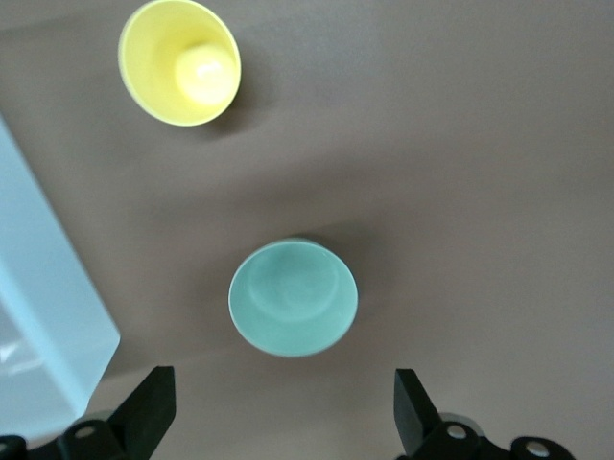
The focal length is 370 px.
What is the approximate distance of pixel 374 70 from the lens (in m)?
0.315

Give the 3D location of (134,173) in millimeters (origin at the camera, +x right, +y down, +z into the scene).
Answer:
(-159, -55, 335)

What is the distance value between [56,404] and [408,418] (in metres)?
0.377

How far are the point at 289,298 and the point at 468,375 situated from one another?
0.237 meters

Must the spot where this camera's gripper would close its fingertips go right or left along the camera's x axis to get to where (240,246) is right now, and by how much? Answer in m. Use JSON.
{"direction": "left", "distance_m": 0.058}

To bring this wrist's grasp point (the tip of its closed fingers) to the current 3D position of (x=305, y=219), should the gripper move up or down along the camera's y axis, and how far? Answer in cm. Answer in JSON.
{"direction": "up", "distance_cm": 7.6}

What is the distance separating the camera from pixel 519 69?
1.054 ft

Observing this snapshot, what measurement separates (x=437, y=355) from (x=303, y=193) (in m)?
0.245

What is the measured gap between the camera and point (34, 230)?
0.316 meters

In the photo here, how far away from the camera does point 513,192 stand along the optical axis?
361 mm

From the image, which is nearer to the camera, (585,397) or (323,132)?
(323,132)

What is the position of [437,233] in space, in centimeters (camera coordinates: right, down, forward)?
(12.8, -0.1, 37.2)

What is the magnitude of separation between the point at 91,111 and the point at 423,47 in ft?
0.941

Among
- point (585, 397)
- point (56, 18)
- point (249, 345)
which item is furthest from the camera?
point (585, 397)

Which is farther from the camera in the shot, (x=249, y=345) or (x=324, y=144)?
(x=249, y=345)

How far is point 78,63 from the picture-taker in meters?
0.301

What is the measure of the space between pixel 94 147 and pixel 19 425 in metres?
0.275

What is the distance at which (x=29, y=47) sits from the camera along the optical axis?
295mm

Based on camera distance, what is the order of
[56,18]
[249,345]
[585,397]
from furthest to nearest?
[585,397] → [249,345] → [56,18]

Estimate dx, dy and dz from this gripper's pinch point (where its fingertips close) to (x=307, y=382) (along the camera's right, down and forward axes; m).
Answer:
(0.007, 0.110, 0.265)

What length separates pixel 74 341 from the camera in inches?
12.62

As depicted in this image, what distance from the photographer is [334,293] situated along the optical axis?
15.01 inches

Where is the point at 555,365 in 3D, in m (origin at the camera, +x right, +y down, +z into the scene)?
(0.292, 0.156, 0.437)

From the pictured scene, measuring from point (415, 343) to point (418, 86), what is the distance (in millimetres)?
270

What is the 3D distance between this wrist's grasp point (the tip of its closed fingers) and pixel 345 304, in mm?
215

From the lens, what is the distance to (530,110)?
1.097 feet
